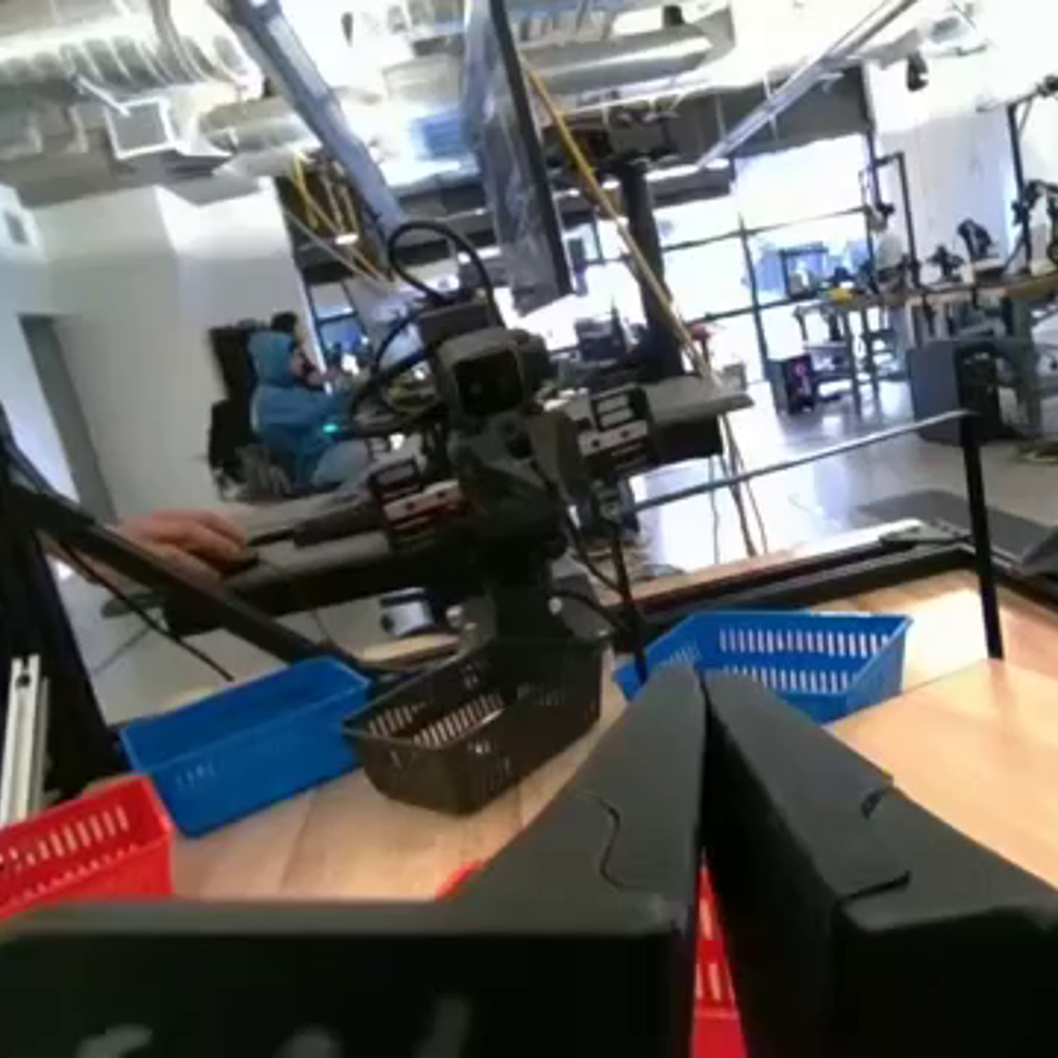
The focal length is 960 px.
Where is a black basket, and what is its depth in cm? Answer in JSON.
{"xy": [451, 759], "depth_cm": 56.3}
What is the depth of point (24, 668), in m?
0.69
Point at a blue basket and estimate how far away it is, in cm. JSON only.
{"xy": [248, 747], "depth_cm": 62.4}
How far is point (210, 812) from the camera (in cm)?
61.7
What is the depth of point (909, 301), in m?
4.35
